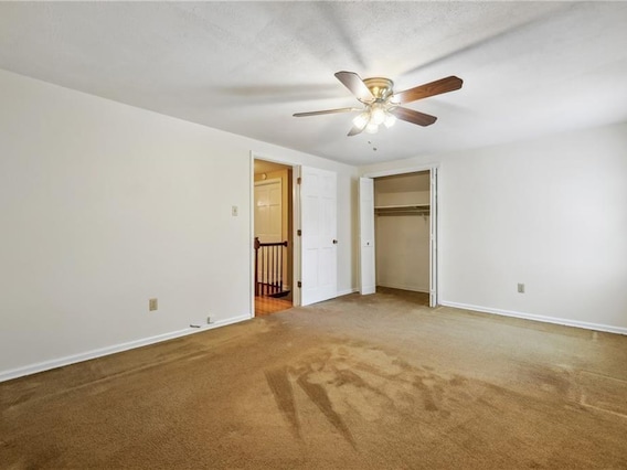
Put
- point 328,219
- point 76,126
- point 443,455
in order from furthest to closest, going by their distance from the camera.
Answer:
point 328,219, point 76,126, point 443,455

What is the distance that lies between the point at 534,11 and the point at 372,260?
446 cm

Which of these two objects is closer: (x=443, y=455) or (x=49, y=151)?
(x=443, y=455)

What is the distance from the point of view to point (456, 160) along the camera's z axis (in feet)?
15.4

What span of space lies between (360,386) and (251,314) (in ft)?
7.07

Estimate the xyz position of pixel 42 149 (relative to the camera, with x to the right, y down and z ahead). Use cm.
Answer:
(-219, -69, 260)

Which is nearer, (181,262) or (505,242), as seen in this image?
(181,262)

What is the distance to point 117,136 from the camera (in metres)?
3.01

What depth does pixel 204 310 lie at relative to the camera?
145 inches

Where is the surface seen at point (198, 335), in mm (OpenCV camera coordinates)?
(-1242, 1090, 3456)

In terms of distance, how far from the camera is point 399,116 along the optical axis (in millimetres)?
2656

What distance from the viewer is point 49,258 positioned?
264cm

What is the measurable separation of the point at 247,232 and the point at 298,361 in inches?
73.7

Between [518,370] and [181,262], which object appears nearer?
[518,370]

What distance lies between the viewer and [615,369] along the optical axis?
101 inches

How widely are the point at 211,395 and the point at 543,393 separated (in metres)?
2.32

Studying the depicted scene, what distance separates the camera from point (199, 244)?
362cm

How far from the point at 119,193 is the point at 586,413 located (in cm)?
397

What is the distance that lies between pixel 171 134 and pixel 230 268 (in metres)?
1.65

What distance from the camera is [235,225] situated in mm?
3969

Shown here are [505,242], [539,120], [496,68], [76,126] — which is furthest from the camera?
[505,242]

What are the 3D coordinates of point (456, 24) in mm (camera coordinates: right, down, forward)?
(815, -1197, 1802)

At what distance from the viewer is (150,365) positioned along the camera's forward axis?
270cm
